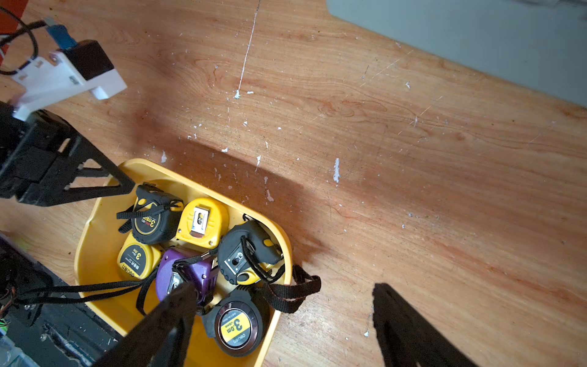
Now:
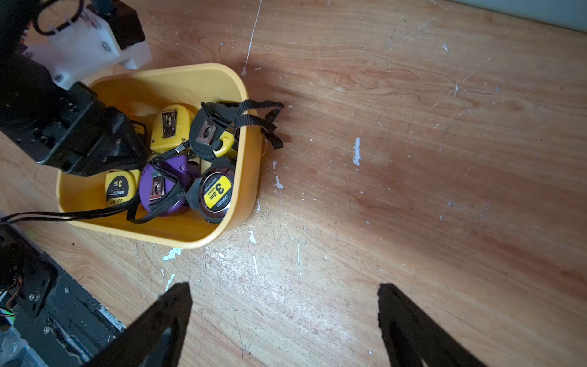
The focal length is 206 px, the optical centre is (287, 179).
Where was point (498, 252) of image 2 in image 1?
[445, 253]
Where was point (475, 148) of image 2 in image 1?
[429, 170]
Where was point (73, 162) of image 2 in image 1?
moved
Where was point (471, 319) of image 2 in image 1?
[424, 307]
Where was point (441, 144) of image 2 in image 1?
[403, 165]
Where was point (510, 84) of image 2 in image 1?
[456, 119]
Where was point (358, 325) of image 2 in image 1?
[337, 317]
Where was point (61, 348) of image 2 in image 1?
[60, 353]
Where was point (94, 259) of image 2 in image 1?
hidden
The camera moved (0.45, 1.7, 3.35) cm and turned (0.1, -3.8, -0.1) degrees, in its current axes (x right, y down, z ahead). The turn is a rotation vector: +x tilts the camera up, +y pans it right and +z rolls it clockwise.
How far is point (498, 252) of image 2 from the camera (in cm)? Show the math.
In image 1: (445, 253)
Lens distortion: small
Without the rotation = (445, 253) rotated by (-0.1, 3.8, 0.1) degrees = (468, 258)
Shift in x = 468 − 498 = -30 px
Pixels from centre = 468 − 287 = 181 px
Depth = (focal length × move right − pixels from centre × move ahead) ÷ shift = (206 × 0.45 − 181 × 3.35) ÷ (-30) = (92.7 − 606.35) ÷ (-30) = -513.65 ÷ (-30) = 17.1 cm
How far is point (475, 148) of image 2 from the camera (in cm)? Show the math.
In image 1: (429, 170)
Lens distortion: small
Without the rotation = (429, 170) rotated by (-0.1, 3.8, 0.1) degrees = (450, 170)
Shift in x = 450 − 475 = -25 px
Pixels from centre = 450 − 287 = 163 px
Depth = (focal length × move right − pixels from centre × move ahead) ÷ shift = (206 × 0.45 − 163 × 3.35) ÷ (-25) = (92.7 − 546.05) ÷ (-25) = -453.35 ÷ (-25) = 18.1 cm
